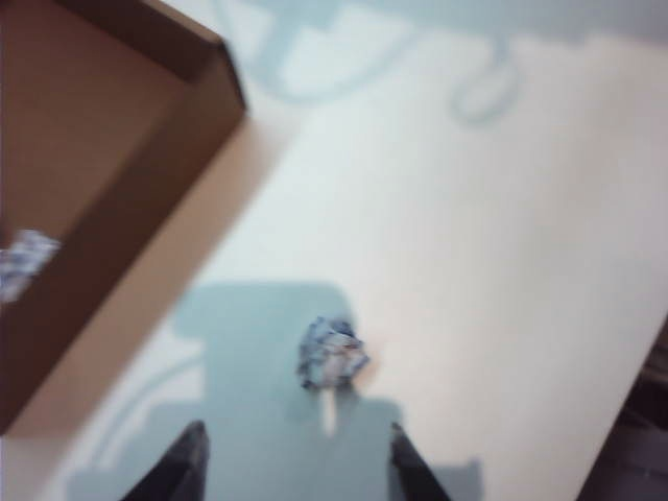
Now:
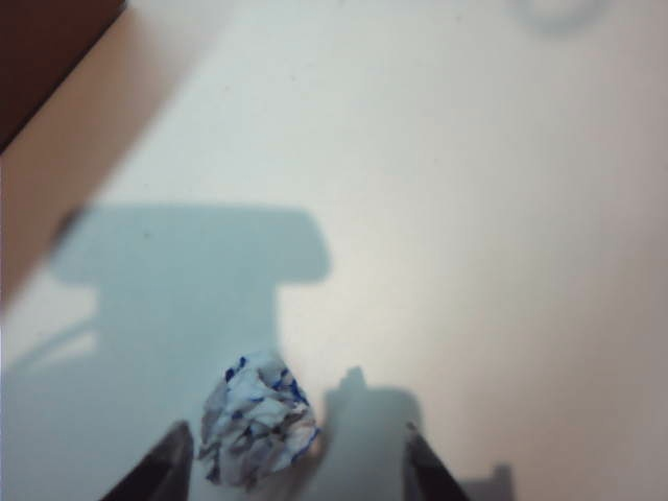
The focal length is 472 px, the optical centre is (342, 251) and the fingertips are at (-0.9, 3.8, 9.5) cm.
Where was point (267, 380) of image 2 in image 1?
[334, 328]
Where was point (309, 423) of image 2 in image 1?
[360, 352]
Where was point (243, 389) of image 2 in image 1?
[322, 329]
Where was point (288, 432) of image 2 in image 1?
[349, 356]
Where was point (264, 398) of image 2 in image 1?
[335, 333]
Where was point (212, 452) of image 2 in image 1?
[306, 367]
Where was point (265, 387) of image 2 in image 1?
[334, 330]
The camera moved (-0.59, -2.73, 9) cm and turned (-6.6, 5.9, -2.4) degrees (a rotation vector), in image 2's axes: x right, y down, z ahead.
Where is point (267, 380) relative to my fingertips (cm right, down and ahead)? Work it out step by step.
Same point in image 1: (334, 328)
Lens distortion: small
Without the rotation = (334, 328) rotated by (6.6, -5.9, 2.4) degrees = (283, 272)
Parallax in y = 272 − 380 = -108 px
Pixels from centre = 272 − 251 = 21 px
Depth = (focal length × move down − pixels from centre × move ahead) ÷ parallax = (472 × (-2.73) − 21 × 9) ÷ (-108) = (-1288.56 − 189) ÷ (-108) = -1477.56 ÷ (-108) = 13.7 cm
Right of the camera = (x − centre x) × depth ÷ focal length = (267 − 342) × 13.7 ÷ 472 = -2.2 cm
Down from the camera = (y − centre y) × depth ÷ focal length = (380 − 251) × 13.7 ÷ 472 = 3.7 cm
From the fingertips = (right, down, depth) − fingertips = (-2.2, 3.7, 13.7) − (-0.9, 3.8, 9.5) = (-1.3, -0.1, 4.2) cm
Between the fingers? no
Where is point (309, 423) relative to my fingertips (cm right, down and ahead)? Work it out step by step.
Same point in image 1: (360, 352)
Lens distortion: small
Without the rotation = (360, 352) rotated by (6.6, -5.9, 2.4) degrees = (308, 296)
Parallax in y = 296 − 423 = -127 px
Pixels from centre = 296 − 251 = 45 px
Depth = (focal length × move down − pixels from centre × move ahead) ÷ parallax = (472 × (-2.73) − 45 × 9) ÷ (-127) = (-1288.56 − 405) ÷ (-127) = -1693.56 ÷ (-127) = 13.3 cm
Right of the camera = (x − centre x) × depth ÷ focal length = (309 − 342) × 13.3 ÷ 472 = -0.9 cm
Down from the camera = (y − centre y) × depth ÷ focal length = (423 − 251) × 13.3 ÷ 472 = 4.8 cm
From the fingertips = (right, down, depth) − fingertips = (-0.9, 4.8, 13.3) − (-0.9, 3.8, 9.5) = (0.0, 1.0, 3.8) cm
Between the fingers? no
